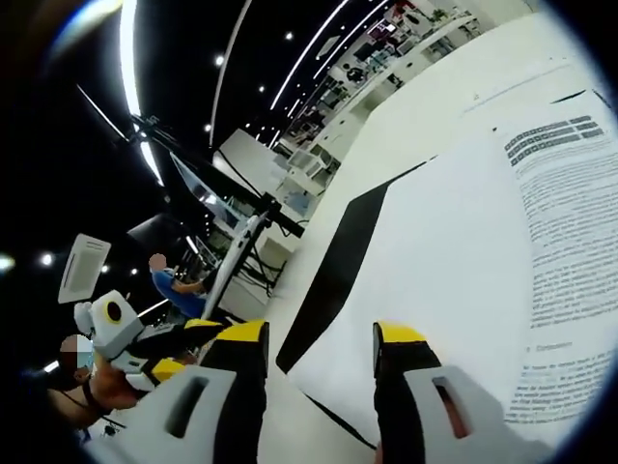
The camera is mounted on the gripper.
### i need the depth for the spot at pixel column 421, row 159
In camera coordinates, the spot at pixel column 421, row 159 has a depth of 10.2 in.

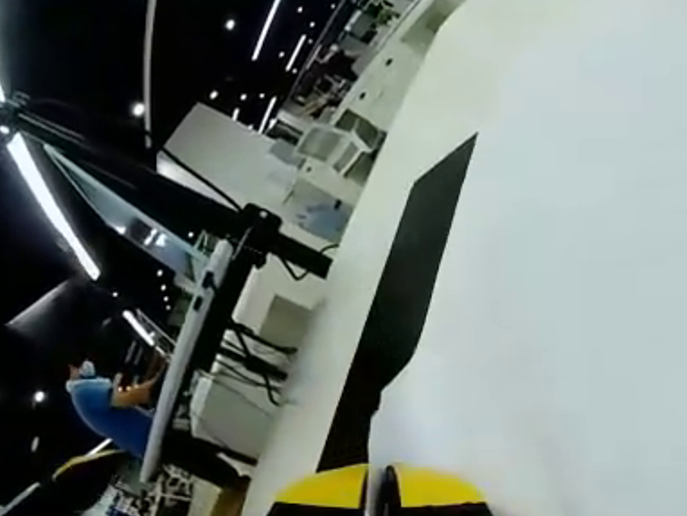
### i need the depth for the spot at pixel column 396, row 387
In camera coordinates, the spot at pixel column 396, row 387 has a depth of 7.7 in.

